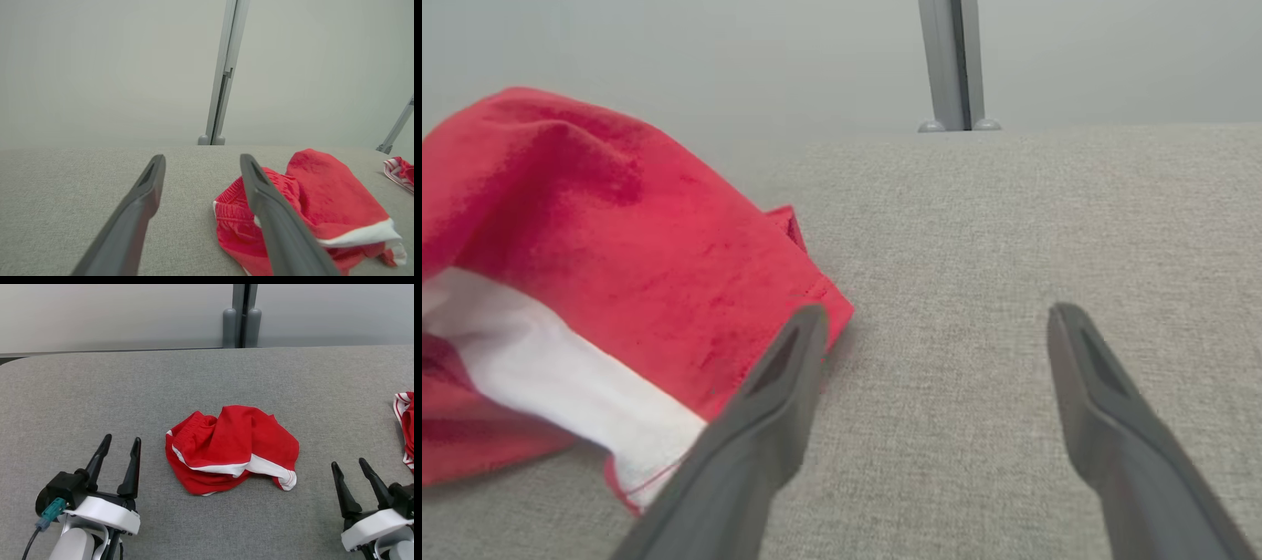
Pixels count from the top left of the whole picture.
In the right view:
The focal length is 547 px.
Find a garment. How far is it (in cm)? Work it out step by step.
Position in the image: (506, 269)
Opposite edges: (531, 459), (541, 92)
Span in the image = √((541 − 531)² + (459 − 92)²) = 367 px
True span ≈ 12.0 cm
Distance = focal length × true span / span in the image = 547 × 12.0 / 367 = 17.9 cm
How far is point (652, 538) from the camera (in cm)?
6.3
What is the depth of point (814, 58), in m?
0.683
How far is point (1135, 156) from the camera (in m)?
0.305
